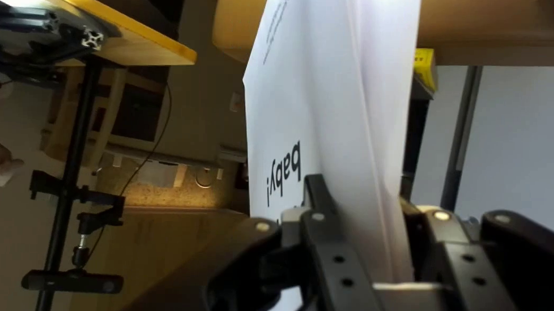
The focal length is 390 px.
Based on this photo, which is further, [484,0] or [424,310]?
[484,0]

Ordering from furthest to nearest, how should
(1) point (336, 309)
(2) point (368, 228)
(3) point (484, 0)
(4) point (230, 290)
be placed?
(3) point (484, 0) → (2) point (368, 228) → (4) point (230, 290) → (1) point (336, 309)

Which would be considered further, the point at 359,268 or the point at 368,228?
the point at 368,228

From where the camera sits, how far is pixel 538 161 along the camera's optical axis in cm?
158.0

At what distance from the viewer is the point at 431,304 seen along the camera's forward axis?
3.50 inches

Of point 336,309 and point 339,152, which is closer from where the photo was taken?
point 336,309

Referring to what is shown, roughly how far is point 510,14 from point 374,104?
46.0 centimetres

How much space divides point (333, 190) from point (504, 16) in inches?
18.61

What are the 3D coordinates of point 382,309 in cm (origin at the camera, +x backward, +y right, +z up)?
(-7.8, 2.1, -3.1)

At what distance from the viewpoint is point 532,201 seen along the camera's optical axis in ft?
5.14

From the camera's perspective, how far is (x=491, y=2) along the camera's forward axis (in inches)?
19.00

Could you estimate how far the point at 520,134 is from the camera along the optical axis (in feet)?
5.38

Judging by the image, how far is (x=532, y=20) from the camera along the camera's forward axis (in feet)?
1.54

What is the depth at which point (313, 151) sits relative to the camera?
154 millimetres

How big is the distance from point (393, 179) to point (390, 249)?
22 millimetres

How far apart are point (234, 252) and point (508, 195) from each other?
1815mm

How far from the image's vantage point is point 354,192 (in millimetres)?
128

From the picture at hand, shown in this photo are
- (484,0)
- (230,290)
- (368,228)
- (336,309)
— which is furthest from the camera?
(484,0)

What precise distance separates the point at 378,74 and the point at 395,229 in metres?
0.05

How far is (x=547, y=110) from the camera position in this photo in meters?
1.59

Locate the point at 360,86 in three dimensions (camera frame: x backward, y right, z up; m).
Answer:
(-0.130, 0.028, 0.023)

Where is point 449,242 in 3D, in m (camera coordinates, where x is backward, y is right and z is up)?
(-0.107, 0.048, -0.024)
